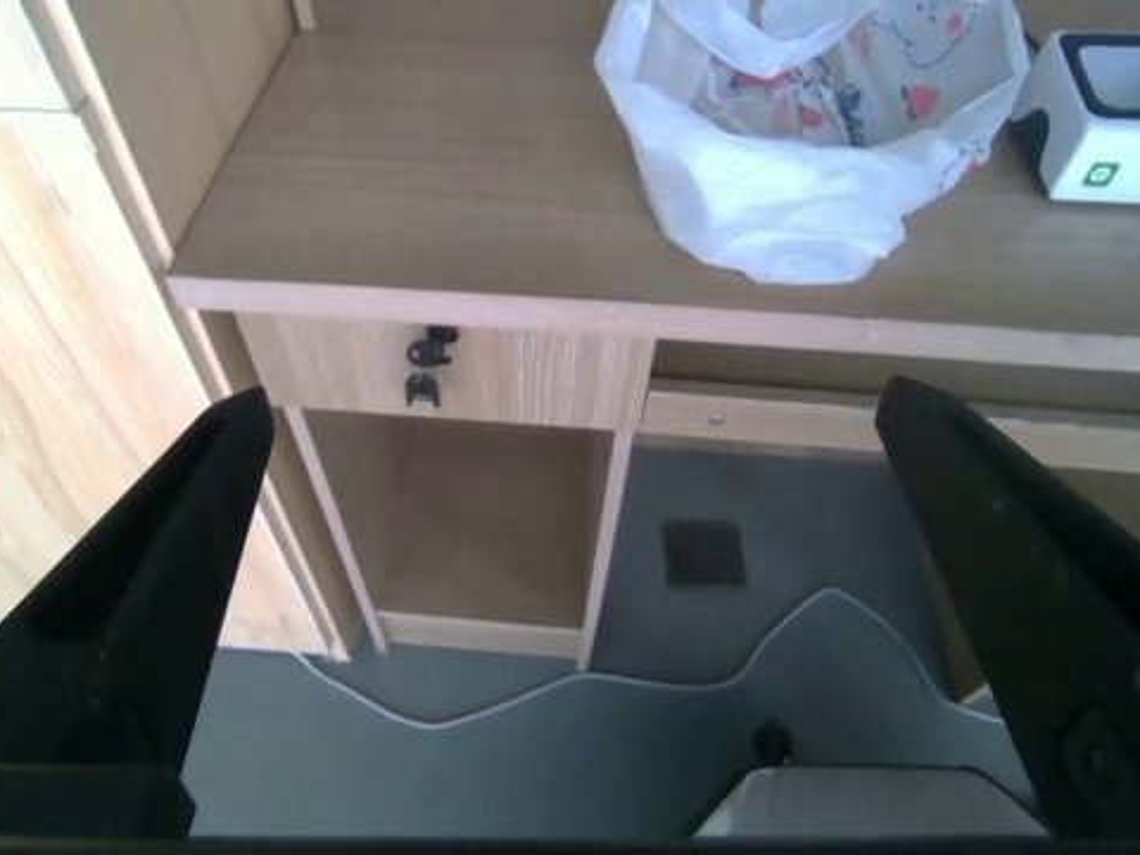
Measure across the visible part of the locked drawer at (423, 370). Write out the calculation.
Real span ≈ 28.5 cm
Edge pixels: (255, 361), (644, 384)
Apparent span = √((644 - 255)² + (384 - 361)²) = 390 px
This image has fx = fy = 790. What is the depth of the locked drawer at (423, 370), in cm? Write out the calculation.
Distance from the camera = focal length × real span / apparent span = 790 × 28.5 / 390 = 57.7 cm
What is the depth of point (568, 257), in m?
0.518
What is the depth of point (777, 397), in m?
0.575
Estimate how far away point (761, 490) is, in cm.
120.6
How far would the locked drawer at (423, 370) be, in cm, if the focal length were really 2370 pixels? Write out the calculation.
Distance from the camera = focal length × real span / apparent span = 2370 × 28.5 / 390 = 173.2 cm
